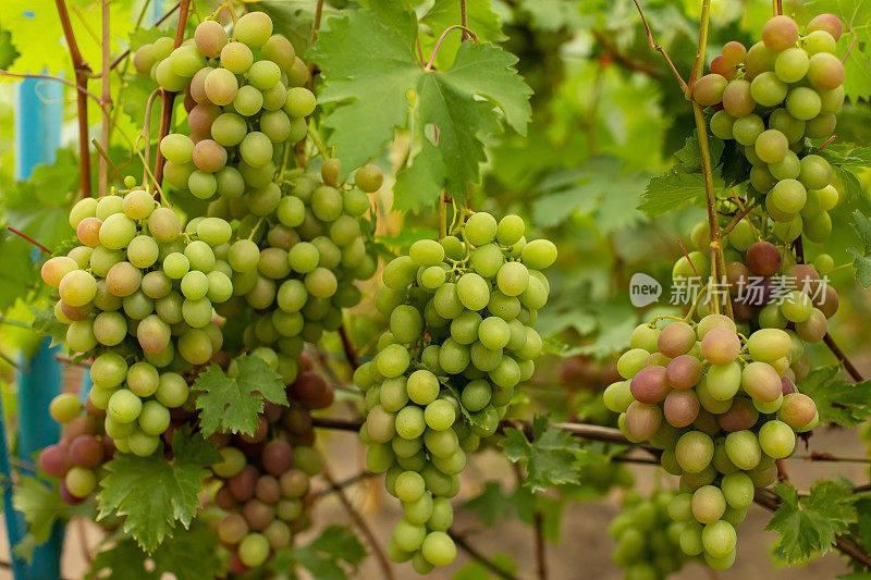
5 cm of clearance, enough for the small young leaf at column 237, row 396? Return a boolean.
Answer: False
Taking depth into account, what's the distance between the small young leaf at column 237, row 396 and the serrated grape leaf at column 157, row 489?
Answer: It comes to 8.9 cm.
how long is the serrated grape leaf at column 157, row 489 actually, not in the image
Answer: close to 9.5 cm
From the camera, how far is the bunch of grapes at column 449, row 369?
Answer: It's 66.8 cm away.
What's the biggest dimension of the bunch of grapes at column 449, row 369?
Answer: Estimated 23.3 cm.
